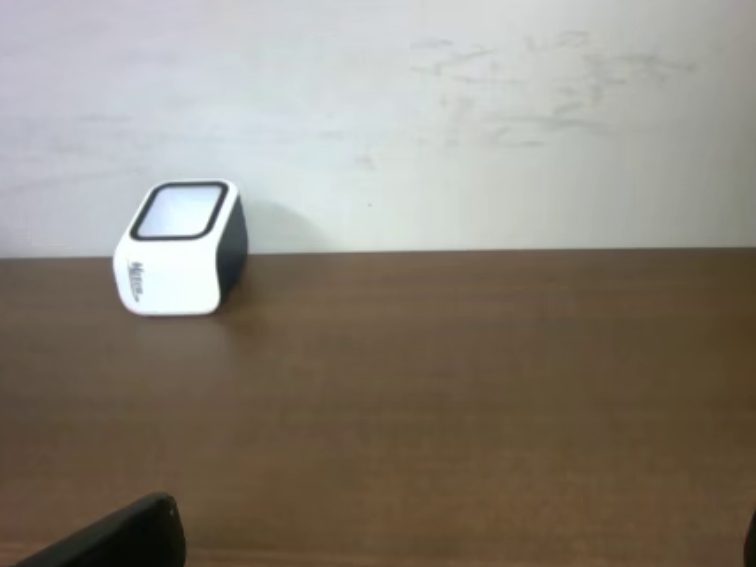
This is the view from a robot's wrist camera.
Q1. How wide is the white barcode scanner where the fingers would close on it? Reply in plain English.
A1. The width across the white barcode scanner works out to 115mm.

